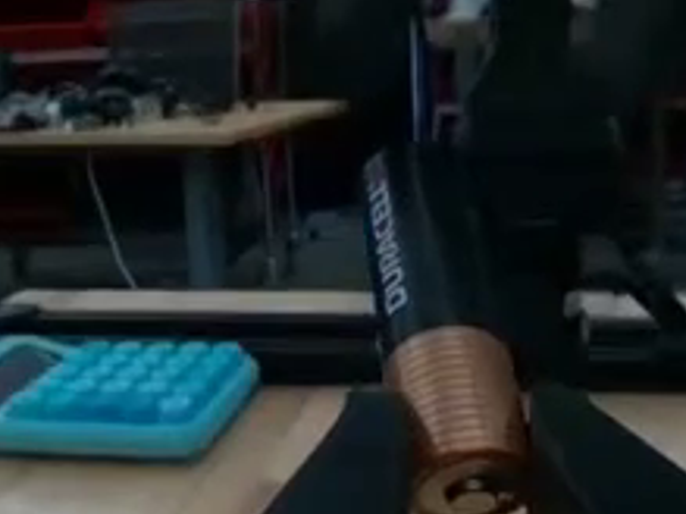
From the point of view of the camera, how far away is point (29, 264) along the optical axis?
3486 mm

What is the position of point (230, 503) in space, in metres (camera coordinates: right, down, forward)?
(-0.048, 0.105, 0.433)

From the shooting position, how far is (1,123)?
259.1 centimetres

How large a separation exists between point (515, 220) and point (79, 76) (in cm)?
304.0

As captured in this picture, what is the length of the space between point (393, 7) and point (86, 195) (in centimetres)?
297.8

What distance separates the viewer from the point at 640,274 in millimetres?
572

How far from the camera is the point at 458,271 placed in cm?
11.8

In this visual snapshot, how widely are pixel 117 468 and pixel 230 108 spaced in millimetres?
2516

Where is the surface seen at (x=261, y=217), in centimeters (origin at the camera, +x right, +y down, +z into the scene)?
(-26.8, -12.8, 334.0)

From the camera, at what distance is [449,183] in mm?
130

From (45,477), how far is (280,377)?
5.85 inches

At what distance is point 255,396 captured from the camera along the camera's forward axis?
0.553 meters

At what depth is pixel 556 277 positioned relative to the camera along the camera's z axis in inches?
20.89

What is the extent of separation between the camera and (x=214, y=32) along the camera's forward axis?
3.182 m

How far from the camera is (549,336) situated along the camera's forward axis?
537 mm

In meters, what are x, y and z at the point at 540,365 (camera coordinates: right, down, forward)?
(0.104, 0.057, 0.535)

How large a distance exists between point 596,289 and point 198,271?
8.009 feet

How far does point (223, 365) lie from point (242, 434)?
0.041m
